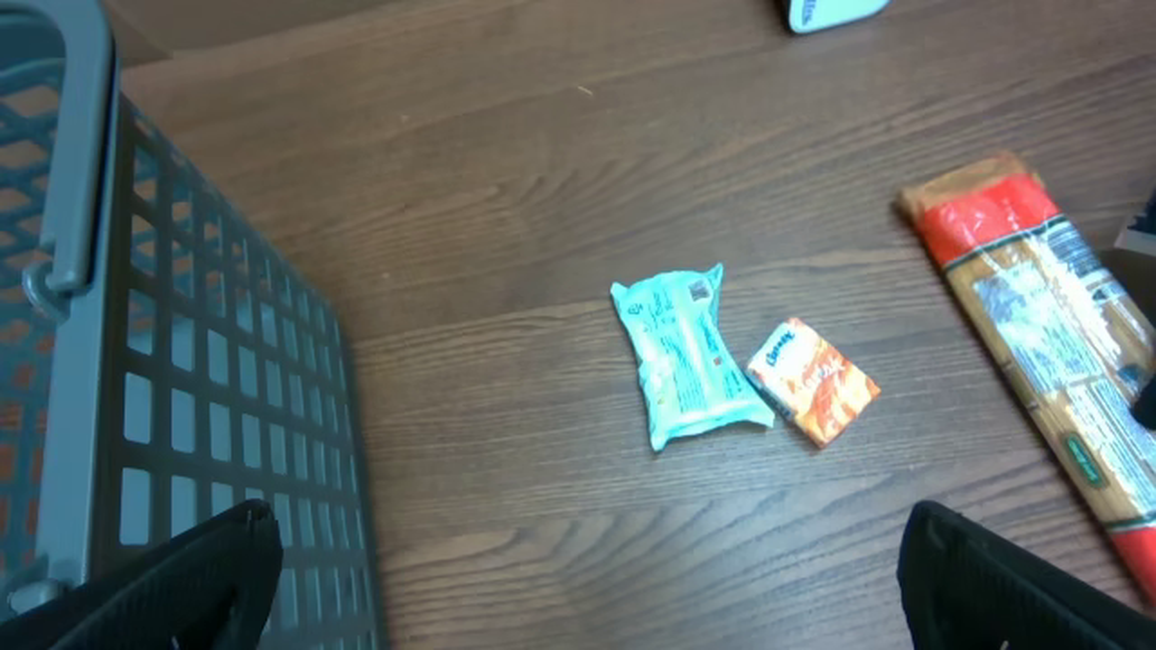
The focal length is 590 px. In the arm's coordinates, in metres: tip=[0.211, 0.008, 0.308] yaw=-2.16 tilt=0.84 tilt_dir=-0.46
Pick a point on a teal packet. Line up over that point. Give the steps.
Teal packet: at (699, 394)
Where the gripper would land: (644, 549)
Error right in the picture ≈ 0.040 m
Error up in the picture ≈ 0.098 m
Picture right, in the arm's axes = (cos(yaw), sin(yaw)) = (cos(-2.16), sin(-2.16)) = (-0.556, -0.831)
Picture up, in the arm's axes = (-sin(yaw), cos(yaw)) = (0.831, -0.556)
Move = error right * picture right + error up * picture up = 0.040 * (-0.556, -0.831) + 0.098 * (0.831, -0.556) = (0.059, -0.088) m
Target = tip + move = (0.211, 0.008) + (0.059, -0.088) = (0.270, -0.080) m
Distance to move = sqrt(0.059^2 + (-0.088)^2) = 0.106 m
Lined up to begin with (within 0.02 m)? 0.106 >= 0.02, so no
